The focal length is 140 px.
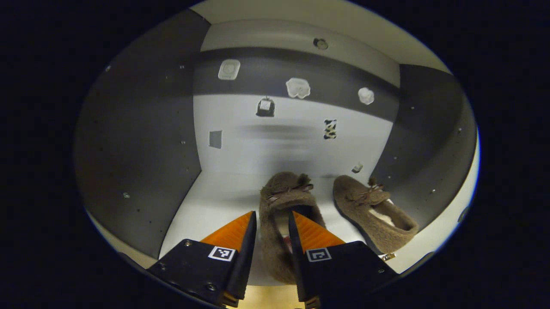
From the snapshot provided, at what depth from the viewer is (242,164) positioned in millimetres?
299

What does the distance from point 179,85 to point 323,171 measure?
36.9 cm

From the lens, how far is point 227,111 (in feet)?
0.761

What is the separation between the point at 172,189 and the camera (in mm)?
171

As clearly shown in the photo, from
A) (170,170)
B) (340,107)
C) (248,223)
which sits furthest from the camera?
(340,107)

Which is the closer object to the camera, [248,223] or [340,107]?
[248,223]

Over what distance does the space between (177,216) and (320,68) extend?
387 mm

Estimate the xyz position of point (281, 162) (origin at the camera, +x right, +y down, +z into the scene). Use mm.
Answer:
(15, 14, 303)

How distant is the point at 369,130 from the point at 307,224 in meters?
0.290

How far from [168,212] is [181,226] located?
3.2cm

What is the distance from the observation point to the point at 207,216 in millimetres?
186

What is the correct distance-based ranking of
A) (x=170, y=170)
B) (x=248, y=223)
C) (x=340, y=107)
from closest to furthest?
(x=248, y=223) < (x=170, y=170) < (x=340, y=107)

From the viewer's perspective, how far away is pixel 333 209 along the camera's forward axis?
22.5 cm

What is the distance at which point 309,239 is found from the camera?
8.6 cm

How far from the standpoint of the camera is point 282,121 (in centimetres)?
25.1

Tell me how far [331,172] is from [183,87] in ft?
1.268

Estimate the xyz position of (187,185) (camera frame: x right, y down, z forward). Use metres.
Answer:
(-0.173, 0.065, 0.227)

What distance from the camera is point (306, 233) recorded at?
0.096m

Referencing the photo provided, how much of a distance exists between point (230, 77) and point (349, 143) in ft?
0.969

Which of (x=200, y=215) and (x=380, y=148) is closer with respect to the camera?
(x=200, y=215)

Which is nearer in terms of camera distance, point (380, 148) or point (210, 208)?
point (210, 208)

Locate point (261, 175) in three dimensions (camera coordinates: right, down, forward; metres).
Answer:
(-0.032, 0.050, 0.314)

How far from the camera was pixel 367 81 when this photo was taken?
20.1 cm
